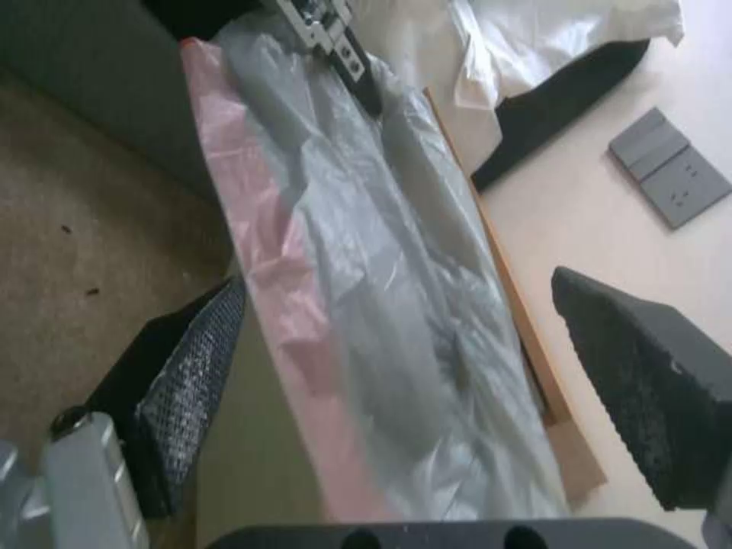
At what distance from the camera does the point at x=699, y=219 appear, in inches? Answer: About 23 inches
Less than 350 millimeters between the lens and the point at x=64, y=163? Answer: No
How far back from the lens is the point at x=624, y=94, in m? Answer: About 0.71 meters
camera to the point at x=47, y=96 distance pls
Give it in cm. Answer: About 43 centimeters
